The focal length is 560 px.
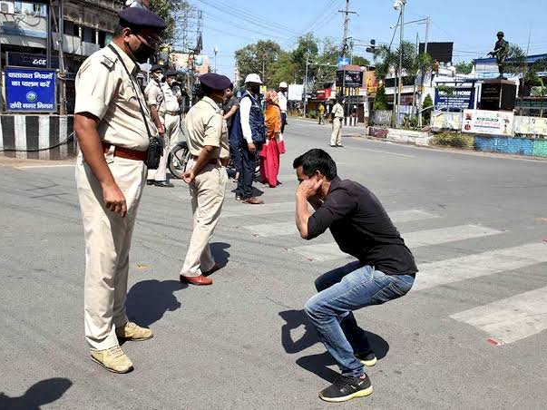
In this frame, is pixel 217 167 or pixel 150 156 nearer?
pixel 150 156

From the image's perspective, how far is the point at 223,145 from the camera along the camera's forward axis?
5416 millimetres

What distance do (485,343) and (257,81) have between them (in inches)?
233

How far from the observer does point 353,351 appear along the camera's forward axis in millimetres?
3514

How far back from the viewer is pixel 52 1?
15.7 m

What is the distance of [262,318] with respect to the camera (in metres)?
4.34

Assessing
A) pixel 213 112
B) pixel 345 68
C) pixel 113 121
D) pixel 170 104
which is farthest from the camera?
pixel 345 68

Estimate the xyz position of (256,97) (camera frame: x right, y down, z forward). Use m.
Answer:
(-0.28, -1.75, 9.10)

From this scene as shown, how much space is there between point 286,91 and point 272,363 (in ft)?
43.4

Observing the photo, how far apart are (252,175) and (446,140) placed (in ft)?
63.2

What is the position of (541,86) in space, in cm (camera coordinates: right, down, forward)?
(1938, -857, 4042)

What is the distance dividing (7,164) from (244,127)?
216 inches

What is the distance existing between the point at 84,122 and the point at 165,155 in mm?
7051

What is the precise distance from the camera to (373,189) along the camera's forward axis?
11.0 metres

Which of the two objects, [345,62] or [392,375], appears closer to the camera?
[392,375]

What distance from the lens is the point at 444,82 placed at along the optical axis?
5134 cm

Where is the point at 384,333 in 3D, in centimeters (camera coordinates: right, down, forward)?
(82, 96, 416)

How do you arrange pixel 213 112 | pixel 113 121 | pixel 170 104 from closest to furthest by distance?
pixel 113 121
pixel 213 112
pixel 170 104

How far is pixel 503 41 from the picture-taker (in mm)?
32165

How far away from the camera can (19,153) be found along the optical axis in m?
12.0

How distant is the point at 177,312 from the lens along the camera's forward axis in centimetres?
440

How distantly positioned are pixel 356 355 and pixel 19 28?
32.9 meters
